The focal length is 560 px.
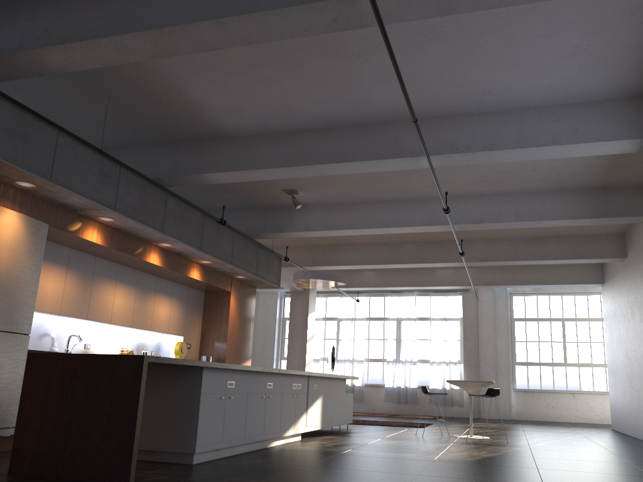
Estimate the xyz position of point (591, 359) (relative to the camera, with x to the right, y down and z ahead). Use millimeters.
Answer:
(7182, 3117, 16226)

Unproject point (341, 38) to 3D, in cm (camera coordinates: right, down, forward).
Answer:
(-4, -203, 525)

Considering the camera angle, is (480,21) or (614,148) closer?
(480,21)

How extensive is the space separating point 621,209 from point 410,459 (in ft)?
17.0

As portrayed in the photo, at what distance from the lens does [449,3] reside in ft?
13.1

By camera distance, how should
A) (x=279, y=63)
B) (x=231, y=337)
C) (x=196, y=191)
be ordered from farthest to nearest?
(x=231, y=337), (x=196, y=191), (x=279, y=63)

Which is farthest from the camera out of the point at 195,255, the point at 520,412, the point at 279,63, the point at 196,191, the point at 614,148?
the point at 520,412

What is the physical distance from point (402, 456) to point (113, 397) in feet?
11.5

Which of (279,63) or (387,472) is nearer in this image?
(387,472)

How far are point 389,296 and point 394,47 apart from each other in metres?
13.3

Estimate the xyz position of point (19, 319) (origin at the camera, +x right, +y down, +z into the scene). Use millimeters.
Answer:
(-3419, 694, 5843)

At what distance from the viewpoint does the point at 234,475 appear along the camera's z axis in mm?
4769

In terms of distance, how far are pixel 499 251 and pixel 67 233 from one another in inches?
332

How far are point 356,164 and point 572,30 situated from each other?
285 centimetres

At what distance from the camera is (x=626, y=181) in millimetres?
8473

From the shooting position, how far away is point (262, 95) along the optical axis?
633 cm

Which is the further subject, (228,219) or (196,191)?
(228,219)

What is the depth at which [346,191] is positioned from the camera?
9.34 metres

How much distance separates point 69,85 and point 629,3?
5726 mm

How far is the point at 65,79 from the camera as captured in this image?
6.14 meters

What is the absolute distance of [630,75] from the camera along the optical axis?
5689mm

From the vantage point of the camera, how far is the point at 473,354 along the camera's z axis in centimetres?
1690

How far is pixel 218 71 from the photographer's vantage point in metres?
5.87
